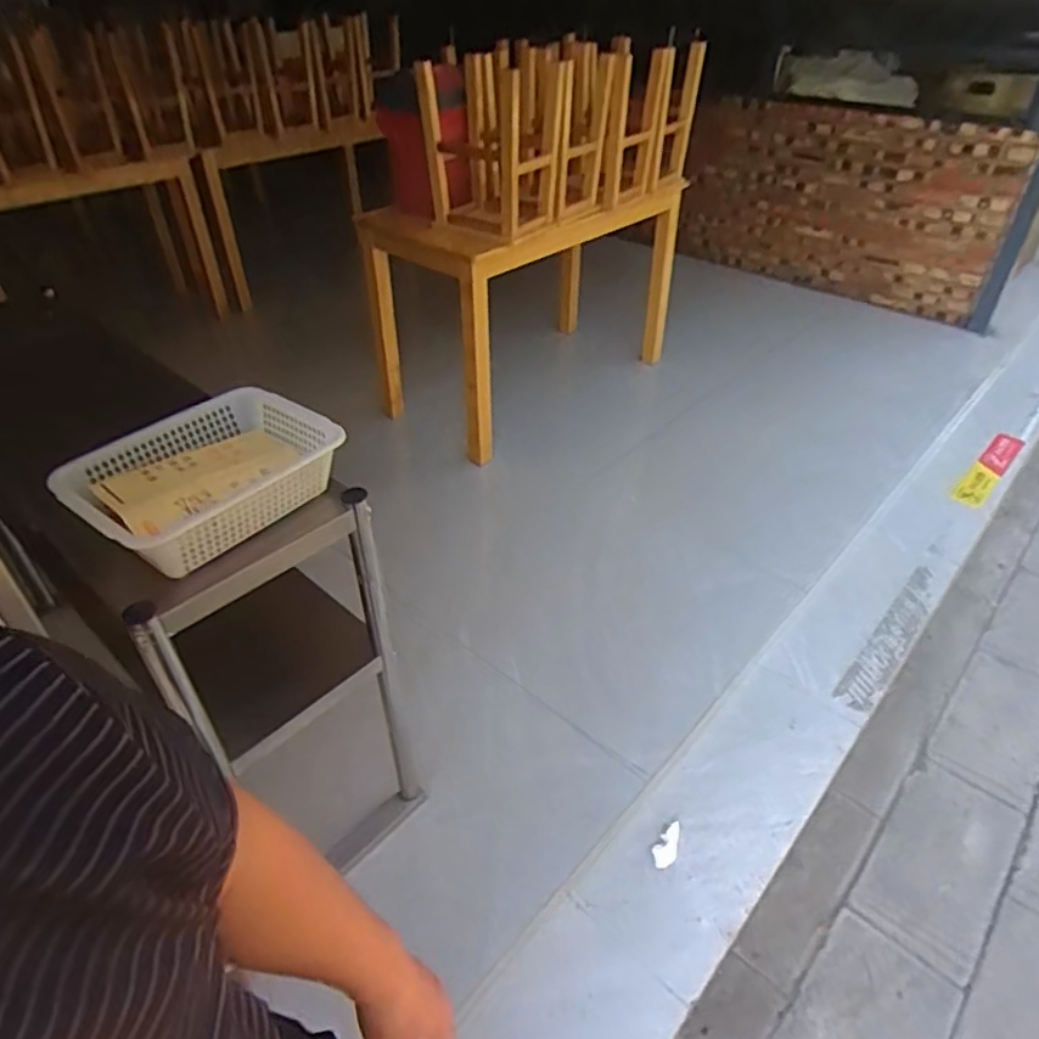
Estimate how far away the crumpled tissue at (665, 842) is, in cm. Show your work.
Edges: (670, 823), (663, 870)
Physical size ~ 10.6 cm
Size in the image = sqrt((670 - 663)**2 + (870 - 823)**2) = 48 px
Focal length ~ 690 px
Depth = focal length * physical size / size in the image = 690 * 10.6 / 48 = 152.4 cm
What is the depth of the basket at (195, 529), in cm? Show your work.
Edges: (99, 533), (329, 418)
Physical size ~ 34.3 cm
Size in the image = sqrt((329 - 99)**2 + (533 - 418)**2) = 257 px
Depth = focal length * physical size / size in the image = 690 * 34.3 / 257 = 92.1 cm
